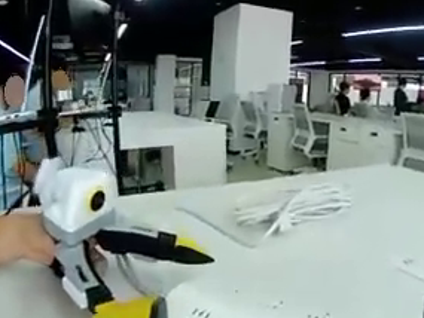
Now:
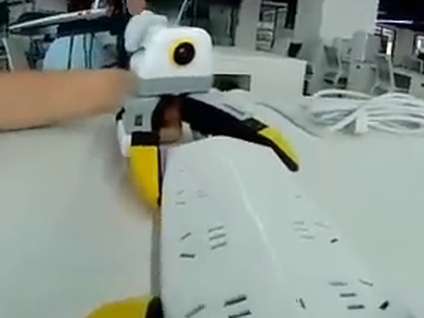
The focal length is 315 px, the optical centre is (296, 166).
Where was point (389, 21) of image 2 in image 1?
[302, 64]
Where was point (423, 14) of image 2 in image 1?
[335, 53]
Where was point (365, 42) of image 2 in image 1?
[280, 94]
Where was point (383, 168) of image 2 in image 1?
[308, 271]
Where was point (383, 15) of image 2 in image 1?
[296, 59]
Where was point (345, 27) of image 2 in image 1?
[260, 79]
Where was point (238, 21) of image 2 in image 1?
[155, 81]
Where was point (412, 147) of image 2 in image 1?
[334, 236]
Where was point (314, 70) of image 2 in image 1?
[234, 127]
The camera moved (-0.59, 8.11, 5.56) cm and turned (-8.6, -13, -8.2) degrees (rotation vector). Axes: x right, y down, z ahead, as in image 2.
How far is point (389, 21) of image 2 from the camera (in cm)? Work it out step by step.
Match in image 1: (302, 64)
Lens distortion: too large to triangulate
Depth ~ 541.0 cm
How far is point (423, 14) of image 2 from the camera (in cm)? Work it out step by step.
Match in image 1: (335, 53)
Lens distortion: too large to triangulate
Depth ~ 493.9 cm
